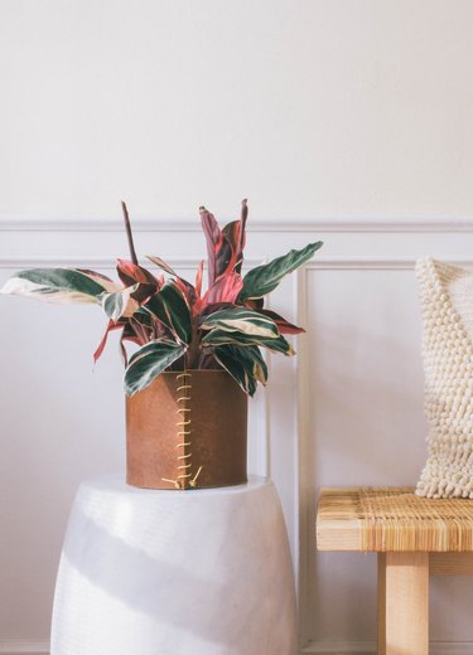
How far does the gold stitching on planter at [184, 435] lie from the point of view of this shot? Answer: 1.69 m
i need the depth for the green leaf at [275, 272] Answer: 1.77 m
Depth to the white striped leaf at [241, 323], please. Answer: 1.65 m
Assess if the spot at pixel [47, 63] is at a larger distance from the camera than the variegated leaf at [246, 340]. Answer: Yes
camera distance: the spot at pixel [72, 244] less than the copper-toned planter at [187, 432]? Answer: No
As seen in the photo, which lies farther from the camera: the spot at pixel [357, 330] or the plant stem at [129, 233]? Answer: The spot at pixel [357, 330]
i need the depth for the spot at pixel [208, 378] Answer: 1.72 m
